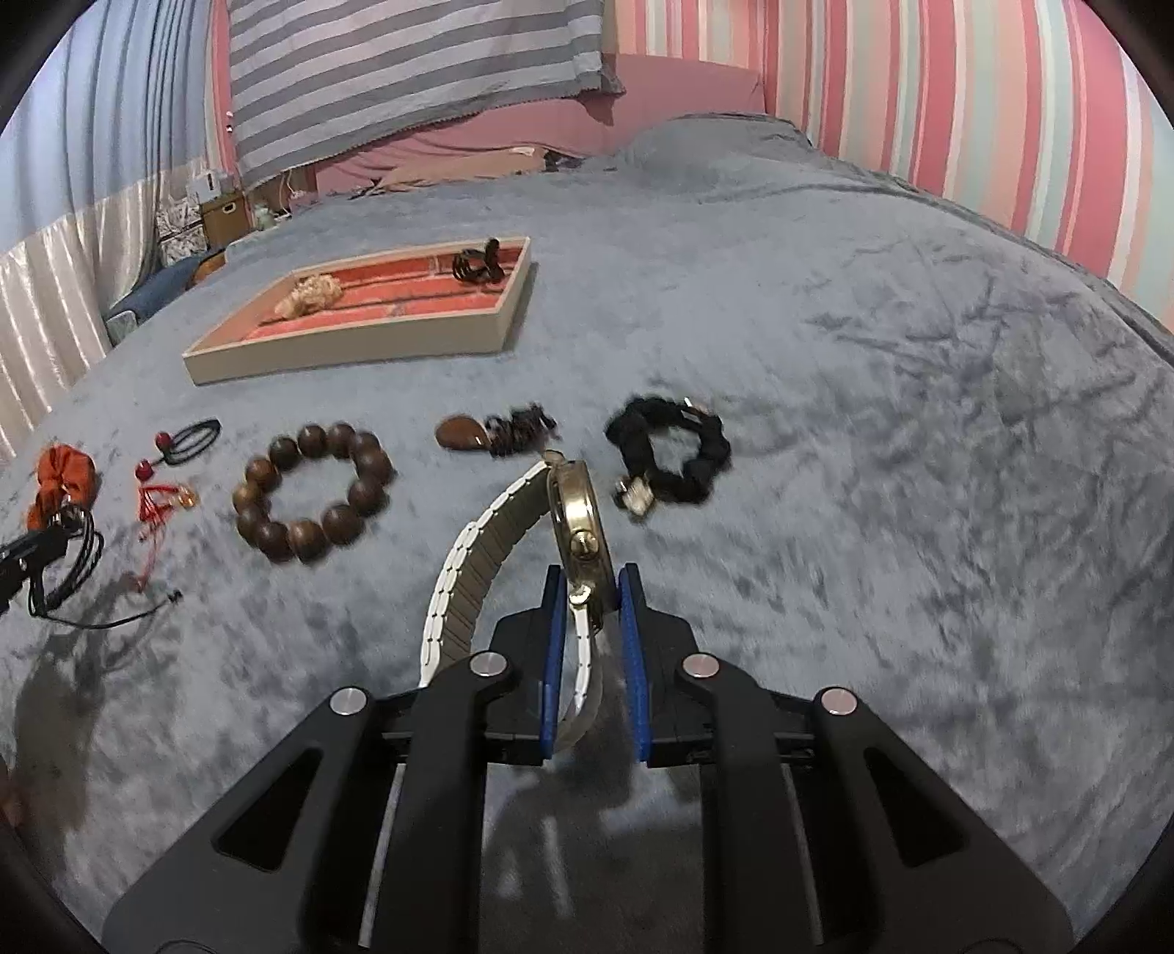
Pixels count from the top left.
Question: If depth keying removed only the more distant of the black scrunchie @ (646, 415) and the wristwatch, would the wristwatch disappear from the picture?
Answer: No

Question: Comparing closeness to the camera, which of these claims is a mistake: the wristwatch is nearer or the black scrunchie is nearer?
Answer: The black scrunchie is nearer

